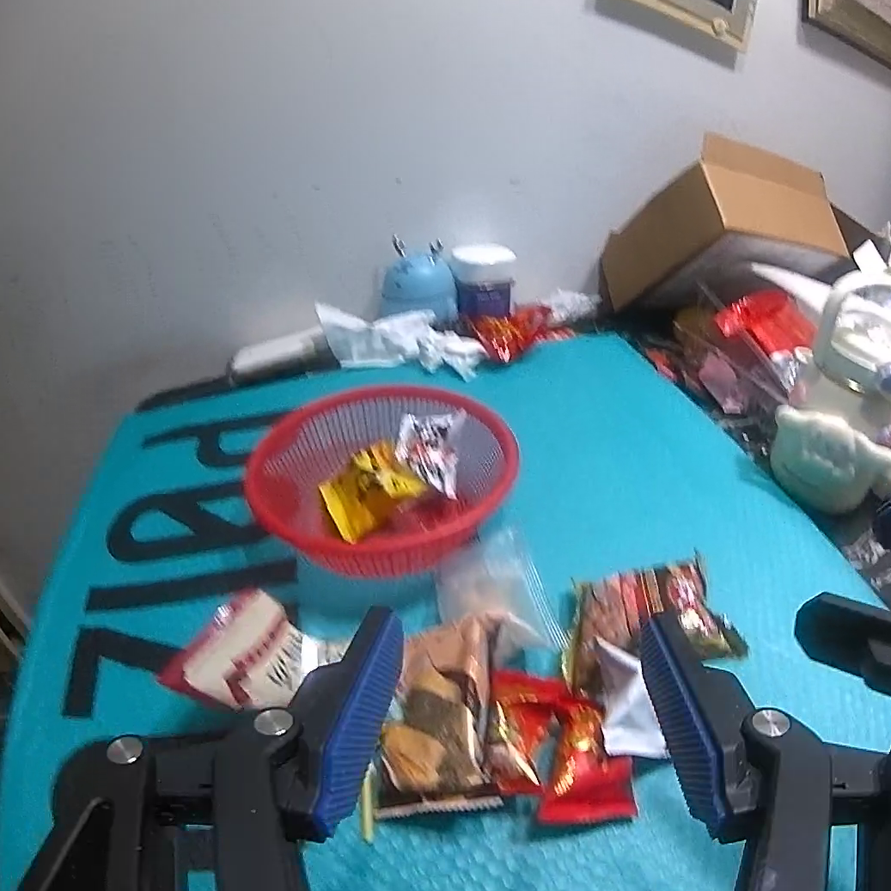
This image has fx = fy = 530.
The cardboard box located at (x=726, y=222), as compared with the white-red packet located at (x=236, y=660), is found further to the right in the image.
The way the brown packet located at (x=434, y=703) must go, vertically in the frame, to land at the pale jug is up.
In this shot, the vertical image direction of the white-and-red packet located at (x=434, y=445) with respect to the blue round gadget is down.
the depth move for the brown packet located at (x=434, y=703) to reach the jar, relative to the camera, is farther
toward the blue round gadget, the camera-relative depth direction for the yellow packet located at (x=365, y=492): farther
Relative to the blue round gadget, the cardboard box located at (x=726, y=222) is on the right in the image.
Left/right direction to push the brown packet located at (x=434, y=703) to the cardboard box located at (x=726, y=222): right.
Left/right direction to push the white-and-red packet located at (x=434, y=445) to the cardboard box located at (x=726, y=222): right.
